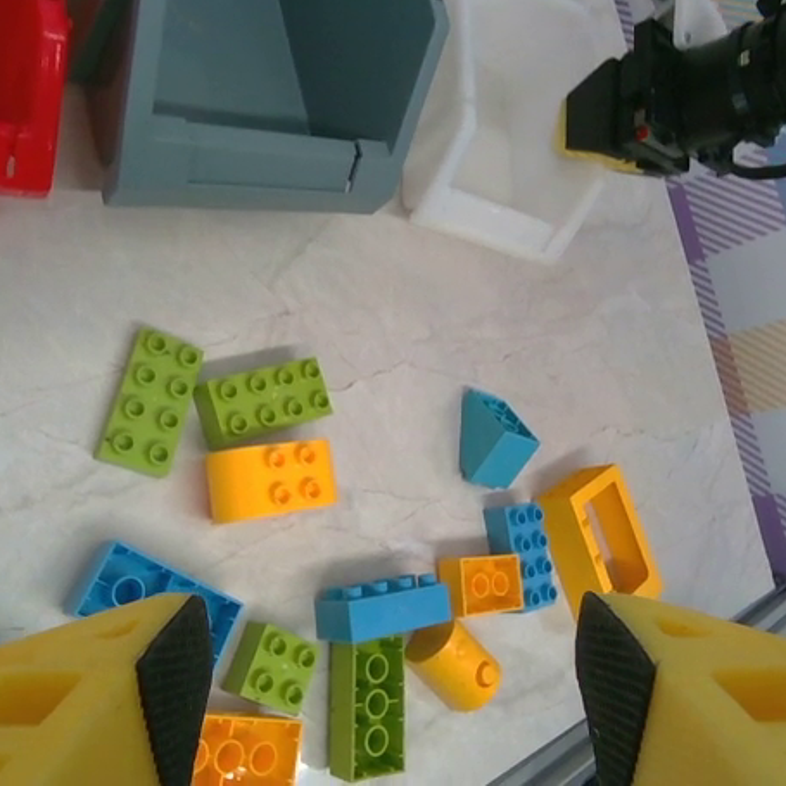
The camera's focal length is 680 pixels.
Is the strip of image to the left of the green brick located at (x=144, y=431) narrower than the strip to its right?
yes
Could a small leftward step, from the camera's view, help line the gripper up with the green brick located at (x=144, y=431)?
yes
